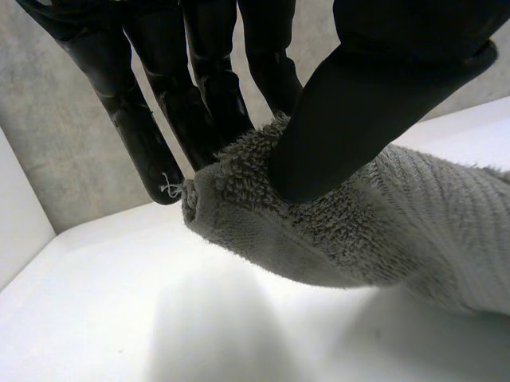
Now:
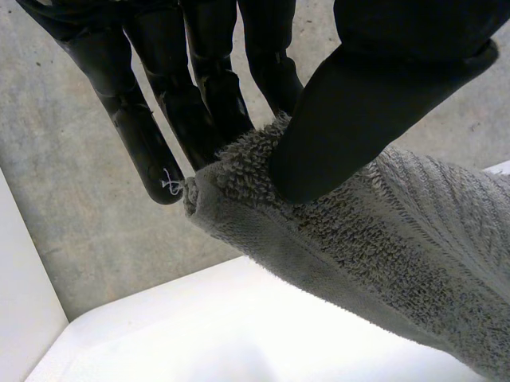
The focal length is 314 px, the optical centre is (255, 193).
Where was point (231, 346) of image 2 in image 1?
[204, 246]
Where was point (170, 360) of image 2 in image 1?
[148, 257]
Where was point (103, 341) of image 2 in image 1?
[87, 246]
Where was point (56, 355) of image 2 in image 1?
[44, 258]
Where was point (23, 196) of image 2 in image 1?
[2, 109]
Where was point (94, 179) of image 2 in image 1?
[75, 96]
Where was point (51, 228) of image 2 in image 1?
[33, 144]
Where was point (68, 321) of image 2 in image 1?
[55, 234]
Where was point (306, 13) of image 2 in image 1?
out of view
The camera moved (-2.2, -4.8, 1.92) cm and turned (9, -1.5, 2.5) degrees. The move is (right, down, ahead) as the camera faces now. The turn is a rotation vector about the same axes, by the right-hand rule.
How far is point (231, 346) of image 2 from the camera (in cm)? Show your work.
Same point in image 1: (204, 246)
Lens distortion: small
With the camera's turn undone = (204, 246) rotated by (-9, 1.5, -2.5) degrees = (214, 300)
Disparity in y = 300 - 346 = -46 px
Pixels from centre = 300 - 193 = 107 px
Depth = (focal length * move down - pixels from centre * move ahead) / disparity = (314 * (-4.8) - 107 * 1.92) / (-46) = (-1507.2 - 205.44) / (-46) = -1712.64 / (-46) = 37.2 cm
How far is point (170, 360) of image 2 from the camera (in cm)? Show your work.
Same point in image 1: (148, 257)
Lens distortion: small
With the camera's turn undone = (148, 257) rotated by (-9, 1.5, -2.5) degrees = (156, 314)
Disparity in y = 314 - 360 = -46 px
Pixels from centre = 314 - 193 = 121 px
Depth = (focal length * move down - pixels from centre * move ahead) / disparity = (314 * (-4.8) - 121 * 1.92) / (-46) = (-1507.2 - 232.32) / (-46) = -1739.52 / (-46) = 37.8 cm
